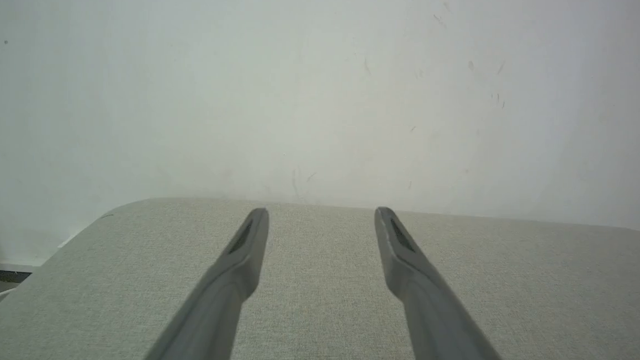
Compute the depth of the spot at pixel (216, 160) in camera coordinates. Report lengths in centimetres. Digits only.
60.8
How far away from the viewer does the spot at pixel (107, 162) sit (centimetres)? Digits only.
60.5
In this picture, how far from the camera is the spot at pixel (94, 8) (centimetres)? Digits only.
48.8
Tell me how far into the scene the spot at pixel (432, 160) sits, measured from the camera. Report lengths in centimetres. Digits only.
60.7
Which one is closer up, the spot at pixel (259, 47) or the spot at pixel (548, 297)?
spot at pixel (548, 297)
Less than 35cm from the camera: is that where the spot at pixel (373, 27) is? Write 1 for yes and 0 for no.
0
Please compute the straight-line distance between the spot at pixel (548, 297) and the spot at pixel (94, 8). Report lengths in centimetres. Digits only.
81.8
